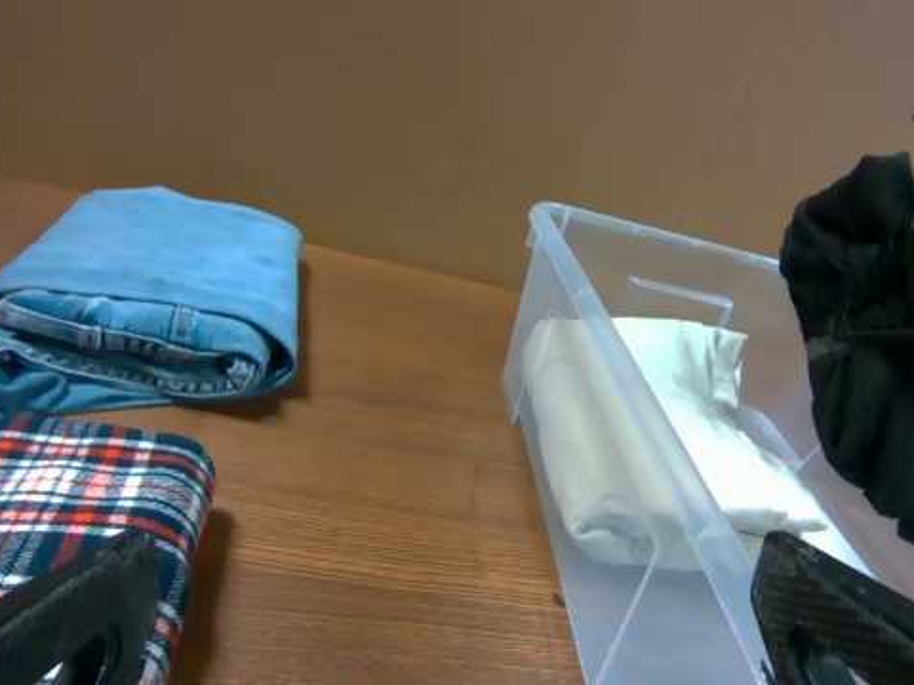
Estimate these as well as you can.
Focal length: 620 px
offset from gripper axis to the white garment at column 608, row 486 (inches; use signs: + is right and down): [2.7, 4.5]
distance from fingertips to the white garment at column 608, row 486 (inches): 8.1
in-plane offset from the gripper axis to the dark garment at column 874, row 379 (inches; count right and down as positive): [8.1, 3.1]
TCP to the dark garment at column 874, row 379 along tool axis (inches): 7.8
